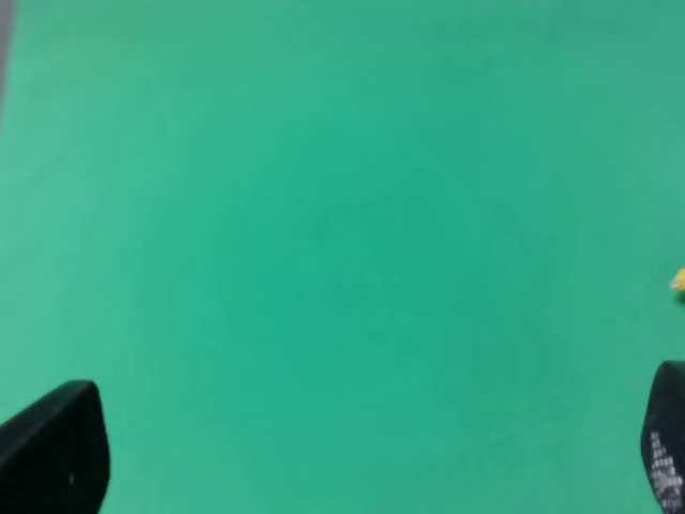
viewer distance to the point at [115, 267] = 40 centimeters
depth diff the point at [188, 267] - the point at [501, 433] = 6 centimeters
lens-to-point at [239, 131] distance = 43 centimeters
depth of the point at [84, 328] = 39 centimeters
